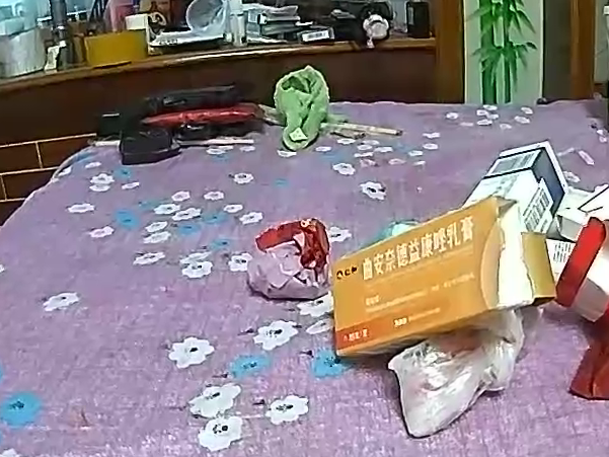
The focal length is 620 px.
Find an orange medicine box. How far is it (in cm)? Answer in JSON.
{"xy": [463, 264], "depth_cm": 22.9}
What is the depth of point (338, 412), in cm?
26.5
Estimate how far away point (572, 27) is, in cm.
95.3
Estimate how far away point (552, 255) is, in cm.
33.4
